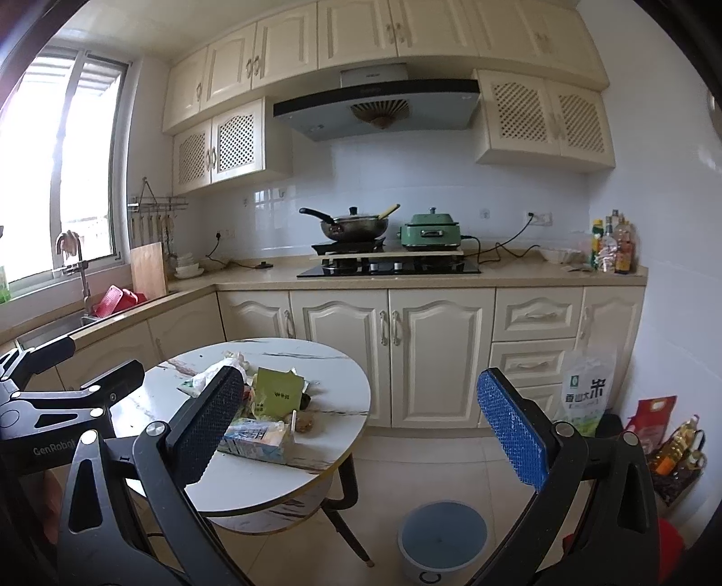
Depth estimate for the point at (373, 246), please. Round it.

The estimated depth of the point at (373, 246) from the camera is 47 in.

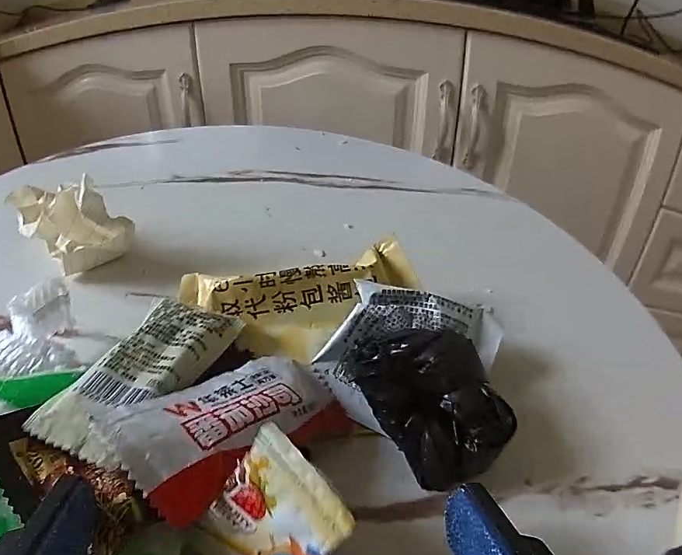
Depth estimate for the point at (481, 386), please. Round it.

The estimated depth of the point at (481, 386) from the camera is 6 in.

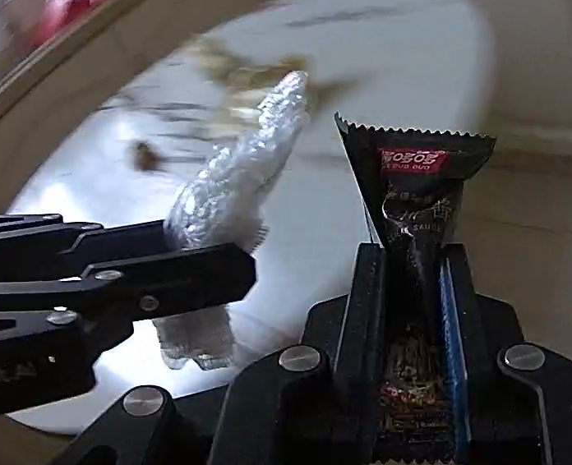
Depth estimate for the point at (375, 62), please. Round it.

The estimated depth of the point at (375, 62) from the camera is 15 in.

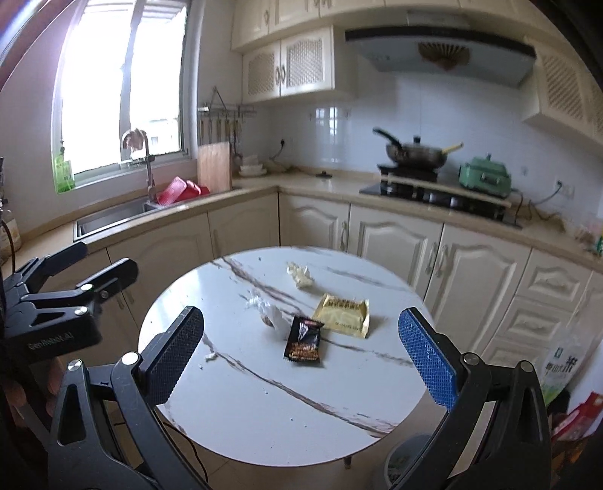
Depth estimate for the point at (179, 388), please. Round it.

The estimated depth of the point at (179, 388) from the camera is 10 in.

